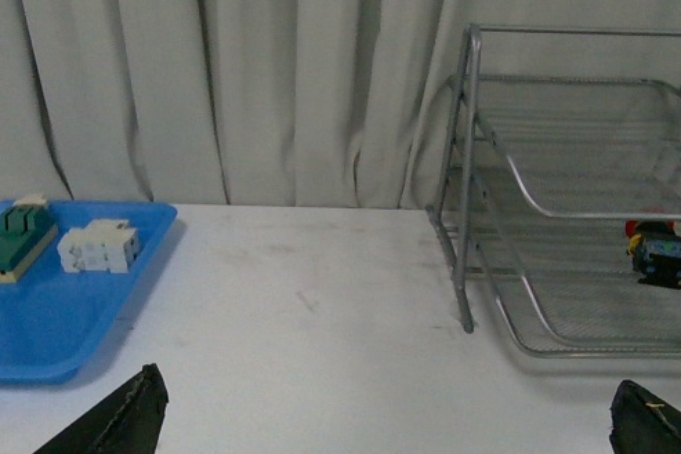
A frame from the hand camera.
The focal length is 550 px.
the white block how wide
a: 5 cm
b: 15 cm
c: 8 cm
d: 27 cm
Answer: c: 8 cm
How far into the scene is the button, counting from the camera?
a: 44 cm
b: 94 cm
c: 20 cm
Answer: a: 44 cm
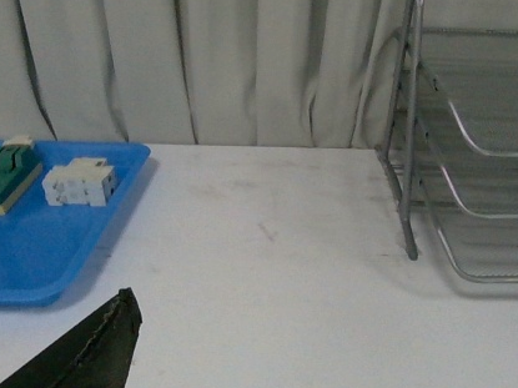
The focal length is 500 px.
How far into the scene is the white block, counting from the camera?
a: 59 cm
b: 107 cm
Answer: a: 59 cm
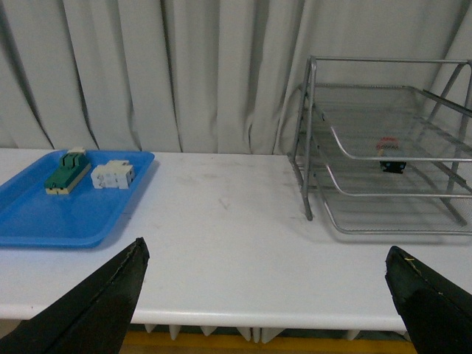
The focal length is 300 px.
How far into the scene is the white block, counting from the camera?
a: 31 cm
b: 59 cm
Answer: b: 59 cm
